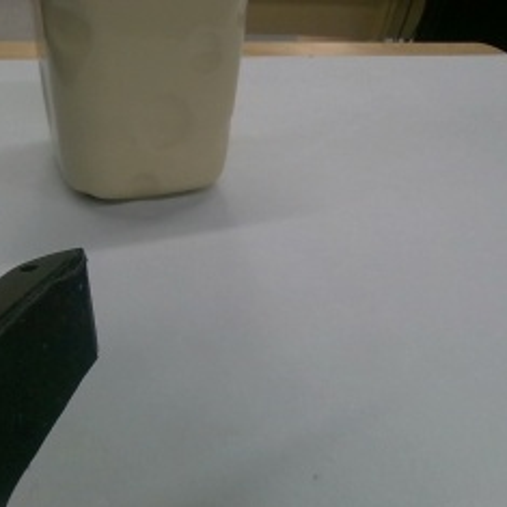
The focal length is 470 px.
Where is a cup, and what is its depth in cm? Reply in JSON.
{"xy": [141, 96], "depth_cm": 19.6}
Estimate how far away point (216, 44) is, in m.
0.196
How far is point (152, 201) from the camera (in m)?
0.241
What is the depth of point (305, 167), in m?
0.295
